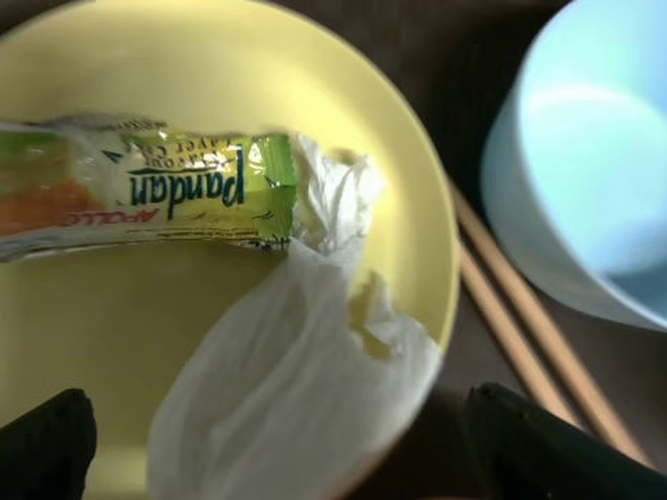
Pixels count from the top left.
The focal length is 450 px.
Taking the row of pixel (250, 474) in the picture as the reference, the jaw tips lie above it.
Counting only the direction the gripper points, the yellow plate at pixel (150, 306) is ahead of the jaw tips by 0.063 m.
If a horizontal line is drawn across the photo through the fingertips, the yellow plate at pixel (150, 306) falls above it.
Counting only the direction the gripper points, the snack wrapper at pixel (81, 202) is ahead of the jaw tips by 0.074 m.
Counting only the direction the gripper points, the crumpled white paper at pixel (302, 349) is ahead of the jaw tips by 0.032 m.
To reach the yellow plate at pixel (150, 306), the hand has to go left.
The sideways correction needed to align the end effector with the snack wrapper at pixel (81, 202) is 0.066 m left.
